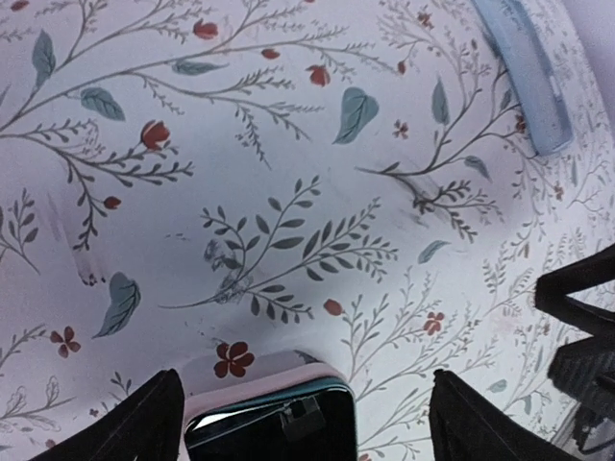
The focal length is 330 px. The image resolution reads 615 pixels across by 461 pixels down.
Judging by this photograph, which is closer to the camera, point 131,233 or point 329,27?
point 131,233

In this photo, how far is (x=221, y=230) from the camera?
12.3 centimetres

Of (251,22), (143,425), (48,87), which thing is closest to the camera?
(143,425)

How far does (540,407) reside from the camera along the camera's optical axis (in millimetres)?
213

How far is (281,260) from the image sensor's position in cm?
13.1

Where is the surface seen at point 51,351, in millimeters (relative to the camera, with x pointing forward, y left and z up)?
(95, 98, -49)

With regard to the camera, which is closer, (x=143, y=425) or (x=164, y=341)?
(x=143, y=425)

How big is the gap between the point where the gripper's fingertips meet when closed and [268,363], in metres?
0.037

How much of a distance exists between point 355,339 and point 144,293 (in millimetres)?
92

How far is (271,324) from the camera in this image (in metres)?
0.129

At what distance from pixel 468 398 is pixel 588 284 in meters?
0.087

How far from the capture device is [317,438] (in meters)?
0.114

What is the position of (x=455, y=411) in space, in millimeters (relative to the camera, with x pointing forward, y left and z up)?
(74, -41, -51)

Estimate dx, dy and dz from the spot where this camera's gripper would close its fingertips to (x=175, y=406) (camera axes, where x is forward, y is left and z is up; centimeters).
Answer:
(-0.6, 4.1, -0.6)

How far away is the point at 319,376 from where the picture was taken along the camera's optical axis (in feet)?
0.432

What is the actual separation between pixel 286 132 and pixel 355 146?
0.033m

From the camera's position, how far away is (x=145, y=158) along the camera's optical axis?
0.369 ft

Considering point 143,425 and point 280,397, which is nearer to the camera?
point 143,425

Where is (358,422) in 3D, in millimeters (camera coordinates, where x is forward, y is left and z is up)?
(142, -27, -98)

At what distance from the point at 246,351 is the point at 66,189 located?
0.095 metres

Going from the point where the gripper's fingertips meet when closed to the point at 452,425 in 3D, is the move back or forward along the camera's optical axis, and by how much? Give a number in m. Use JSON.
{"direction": "back", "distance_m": 0.018}

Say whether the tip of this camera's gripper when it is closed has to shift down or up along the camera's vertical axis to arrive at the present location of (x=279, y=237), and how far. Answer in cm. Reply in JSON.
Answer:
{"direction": "up", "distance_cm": 4.7}

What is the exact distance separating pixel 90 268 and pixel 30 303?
31 millimetres

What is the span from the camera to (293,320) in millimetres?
132

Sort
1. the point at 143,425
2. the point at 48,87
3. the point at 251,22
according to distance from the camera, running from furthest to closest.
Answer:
the point at 251,22
the point at 48,87
the point at 143,425

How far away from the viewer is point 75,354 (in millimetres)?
99

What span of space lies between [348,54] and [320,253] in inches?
3.87
